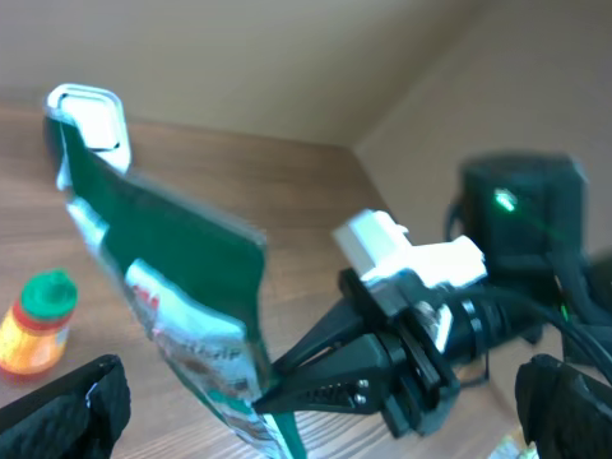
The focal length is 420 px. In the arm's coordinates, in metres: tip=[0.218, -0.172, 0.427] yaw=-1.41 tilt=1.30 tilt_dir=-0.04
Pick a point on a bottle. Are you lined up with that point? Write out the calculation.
Bottle: at (28, 342)
Where the gripper would land if lowered straight down: below the picture
Gap right in the picture ≈ -0.074 m
Gap up in the picture ≈ 0.135 m
Picture right, in the arm's axes = (cos(yaw), sin(yaw)) = (cos(-1.41), sin(-1.41)) = (0.160, -0.987)
Picture up, in the arm's axes = (-sin(yaw), cos(yaw)) = (0.987, 0.160)
Move = gap right * picture right + gap up * picture up = -0.074 * (0.160, -0.987) + 0.135 * (0.987, 0.160) = (0.121, 0.095) m
Target = tip + move = (0.218, -0.172) + (0.121, 0.095) = (0.339, -0.077) m
Distance to move = sqrt(0.121^2 + 0.095^2) = 0.154 m
Lined up (within 0.02 m)? 0.154 >= 0.02, so no
